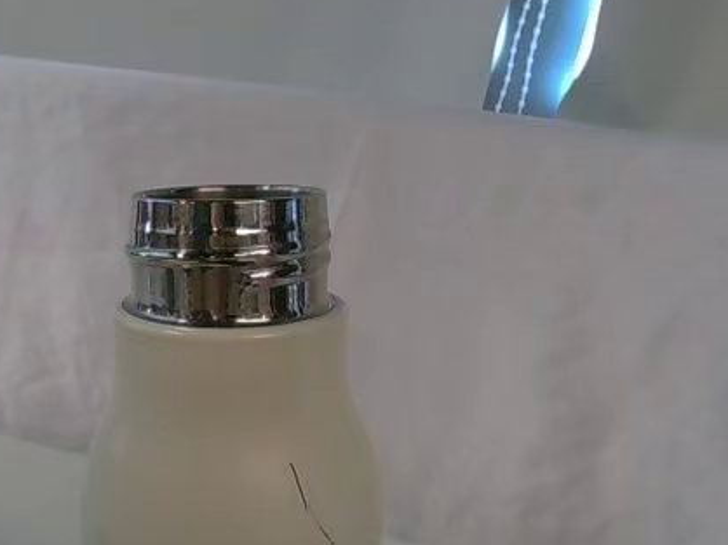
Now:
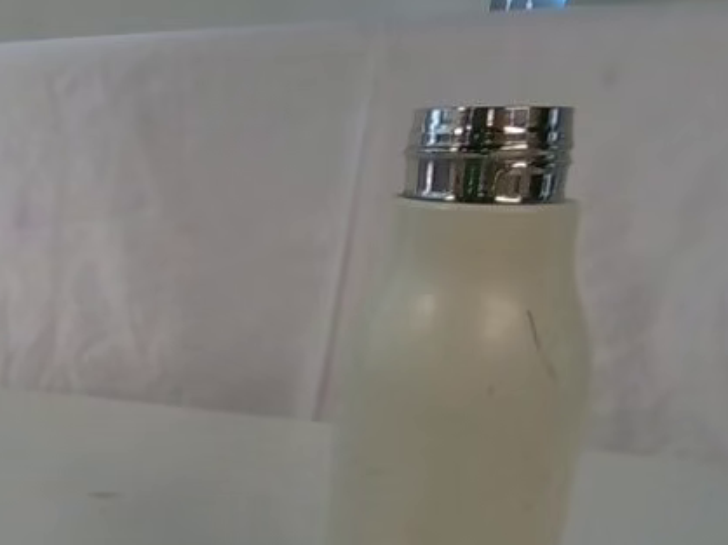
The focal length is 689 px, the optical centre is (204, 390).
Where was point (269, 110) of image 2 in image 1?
[247, 171]
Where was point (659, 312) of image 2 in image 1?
[611, 437]
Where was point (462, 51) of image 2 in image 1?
[450, 145]
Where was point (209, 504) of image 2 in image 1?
out of view
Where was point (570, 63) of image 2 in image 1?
[555, 176]
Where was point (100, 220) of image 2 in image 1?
[58, 254]
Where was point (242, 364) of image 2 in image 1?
hidden
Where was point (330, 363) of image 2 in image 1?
hidden
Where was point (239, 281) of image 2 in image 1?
hidden
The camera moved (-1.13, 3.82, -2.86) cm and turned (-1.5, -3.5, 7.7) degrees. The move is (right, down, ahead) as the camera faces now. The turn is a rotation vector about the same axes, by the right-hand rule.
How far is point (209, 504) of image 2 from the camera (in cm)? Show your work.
Match in image 1: out of view, so can't triangulate
Depth by eye ≈ 44.5 cm
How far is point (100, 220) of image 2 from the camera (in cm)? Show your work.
Match in image 1: (58, 254)
Lens distortion: small
Without the rotation = (58, 254) rotated by (1.5, 3.5, -7.7) degrees = (83, 255)
Disparity in y = 255 - 220 = 35 px
Pixels from centre = 255 - 390 = -135 px
Depth = (focal length × move down - pixels from centre × move ahead) / disparity = (689 × 3.82 - (-135) × (-2.86)) / 35 = (2631.98 - 386.1) / 35 = 2245.88 / 35 = 64.2 cm
